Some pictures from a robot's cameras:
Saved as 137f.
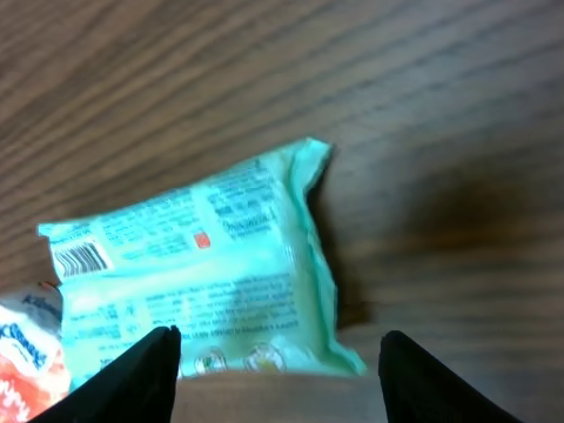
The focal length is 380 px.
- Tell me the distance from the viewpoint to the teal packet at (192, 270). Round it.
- ~0.13 metres
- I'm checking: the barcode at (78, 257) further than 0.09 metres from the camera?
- yes
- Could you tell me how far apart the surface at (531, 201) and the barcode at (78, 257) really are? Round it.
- ~0.16 metres
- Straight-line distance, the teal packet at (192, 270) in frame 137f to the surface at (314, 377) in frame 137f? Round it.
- ~0.06 metres
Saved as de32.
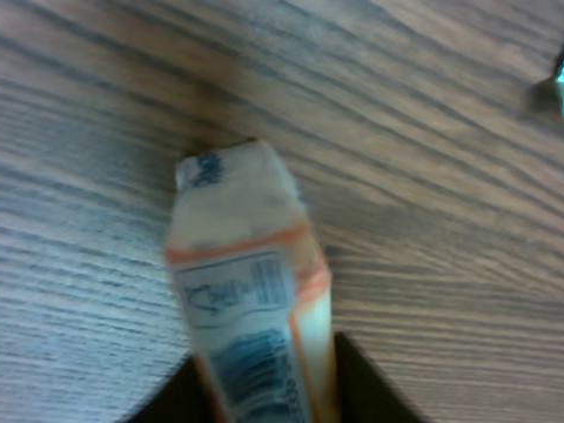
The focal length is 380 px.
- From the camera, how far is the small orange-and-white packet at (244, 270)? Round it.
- ~0.06 metres
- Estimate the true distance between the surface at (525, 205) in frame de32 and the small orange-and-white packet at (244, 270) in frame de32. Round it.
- ~0.12 metres
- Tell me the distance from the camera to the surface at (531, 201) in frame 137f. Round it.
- ~0.12 metres
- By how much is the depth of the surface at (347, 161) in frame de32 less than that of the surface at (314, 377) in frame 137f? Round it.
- 0.04 metres
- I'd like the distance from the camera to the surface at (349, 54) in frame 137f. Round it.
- ~0.13 metres
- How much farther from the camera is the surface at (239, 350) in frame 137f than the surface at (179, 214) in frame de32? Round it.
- 0.05 metres
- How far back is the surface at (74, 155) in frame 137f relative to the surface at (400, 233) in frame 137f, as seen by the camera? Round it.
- ~0.04 metres
